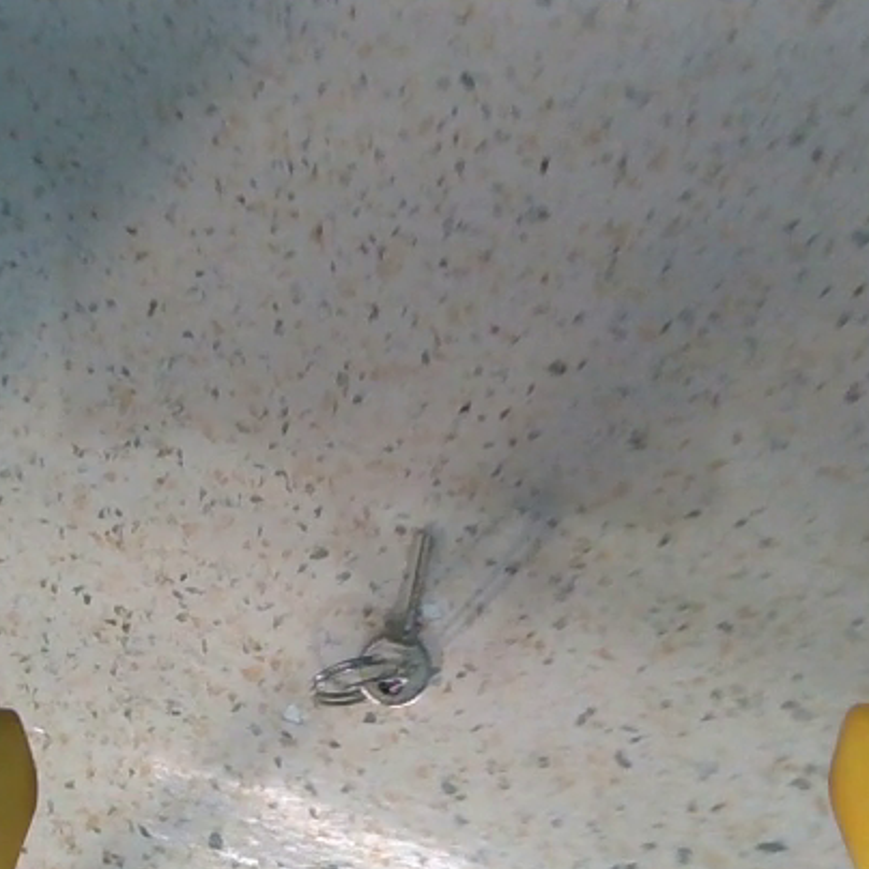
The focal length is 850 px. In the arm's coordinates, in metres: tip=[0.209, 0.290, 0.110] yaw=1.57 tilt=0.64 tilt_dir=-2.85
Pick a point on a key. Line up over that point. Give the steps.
Key: at (399, 644)
Spot straight below the gripper: (522, 658)
Gap right in the picture ≈ -0.028 m
Gap up in the picture ≈ 0.003 m
Picture right, in the arm's axes = (cos(yaw), sin(yaw)) = (cos(1.57), sin(1.57)) = (0.001, 1.000)
Picture up, in the arm's axes = (-sin(yaw), cos(yaw)) = (-1.000, 0.001)
Move = gap right × picture right + gap up × picture up = -0.028 × (0.001, 1.000) + 0.003 × (-1.000, 0.001) = (-0.003, -0.028) m
Goal = tip + move = (0.209, 0.290) + (-0.003, -0.028) = (0.206, 0.262) m
Length of the move = √((-0.003)² + (-0.028)²) = 0.028 m
Lined up already (within 0.02 m)? 0.028 ≥ 0.02, so no
